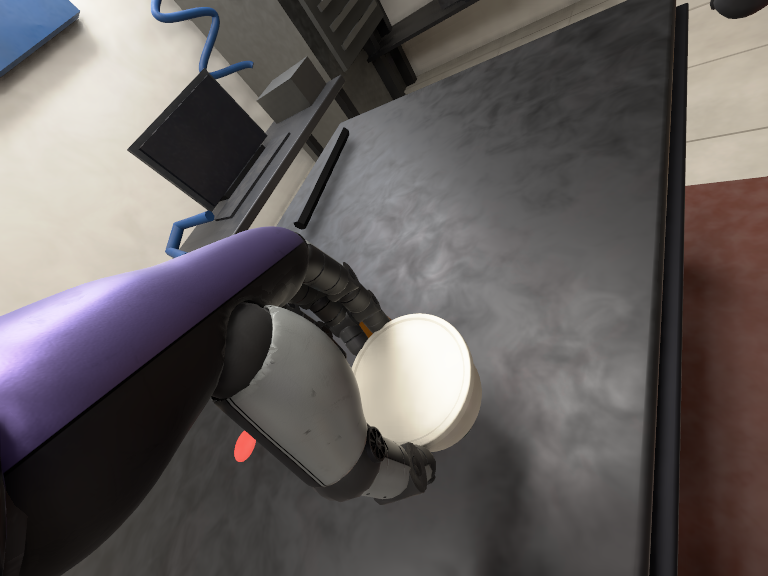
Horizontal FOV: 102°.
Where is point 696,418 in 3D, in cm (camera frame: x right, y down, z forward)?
(84.7, 35.4, 84.9)

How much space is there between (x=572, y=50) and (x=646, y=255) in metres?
0.54

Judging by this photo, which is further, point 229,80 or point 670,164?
point 229,80

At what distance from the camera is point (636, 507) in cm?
27.0

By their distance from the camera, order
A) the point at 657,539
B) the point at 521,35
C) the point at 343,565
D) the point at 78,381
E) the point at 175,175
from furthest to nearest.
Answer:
the point at 521,35
the point at 175,175
the point at 343,565
the point at 657,539
the point at 78,381

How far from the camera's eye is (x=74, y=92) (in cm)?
203.7

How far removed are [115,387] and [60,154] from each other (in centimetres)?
291.7

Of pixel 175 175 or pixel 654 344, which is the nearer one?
pixel 654 344

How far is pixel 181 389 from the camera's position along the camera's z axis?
0.294 ft

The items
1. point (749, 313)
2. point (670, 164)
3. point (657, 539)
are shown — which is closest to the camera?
point (657, 539)

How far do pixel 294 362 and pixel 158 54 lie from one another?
10.891ft

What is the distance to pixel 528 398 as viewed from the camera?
0.36m

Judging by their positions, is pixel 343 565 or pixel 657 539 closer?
pixel 657 539

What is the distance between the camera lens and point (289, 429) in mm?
125

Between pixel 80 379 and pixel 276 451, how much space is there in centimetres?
8.1

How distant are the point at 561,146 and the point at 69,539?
2.164ft

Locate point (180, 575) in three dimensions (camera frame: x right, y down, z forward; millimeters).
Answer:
(-322, 455, 496)

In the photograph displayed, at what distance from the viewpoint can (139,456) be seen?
78 millimetres

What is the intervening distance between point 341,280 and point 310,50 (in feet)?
8.88

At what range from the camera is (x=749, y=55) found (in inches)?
52.10

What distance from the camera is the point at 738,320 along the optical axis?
2.971ft

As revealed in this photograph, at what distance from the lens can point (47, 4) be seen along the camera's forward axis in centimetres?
187.0

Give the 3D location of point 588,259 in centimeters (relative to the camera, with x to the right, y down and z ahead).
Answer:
(26.4, -3.7, 40.4)
